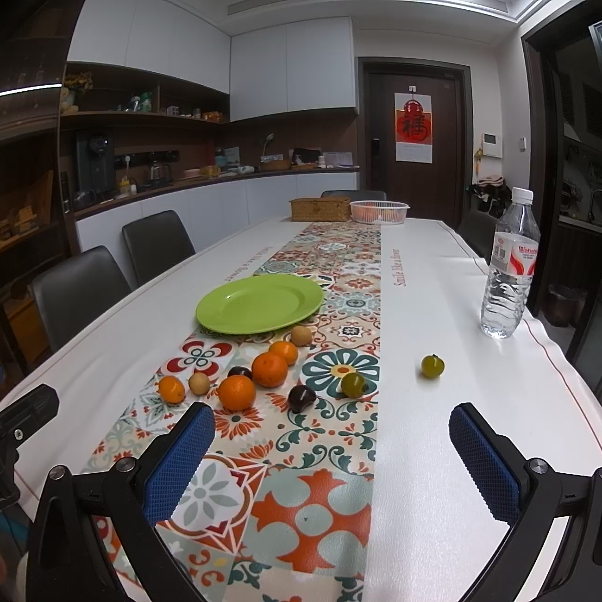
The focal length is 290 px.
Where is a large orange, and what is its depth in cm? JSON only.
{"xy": [270, 366], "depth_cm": 30.0}
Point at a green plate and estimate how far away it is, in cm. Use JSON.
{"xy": [257, 304], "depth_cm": 48.8}
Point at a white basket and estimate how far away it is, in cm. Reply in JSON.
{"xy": [365, 212], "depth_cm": 111.0}
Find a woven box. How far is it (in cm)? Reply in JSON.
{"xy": [327, 208], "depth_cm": 117.0}
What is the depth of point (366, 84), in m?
1.834
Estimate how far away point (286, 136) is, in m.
2.062
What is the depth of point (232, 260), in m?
0.754
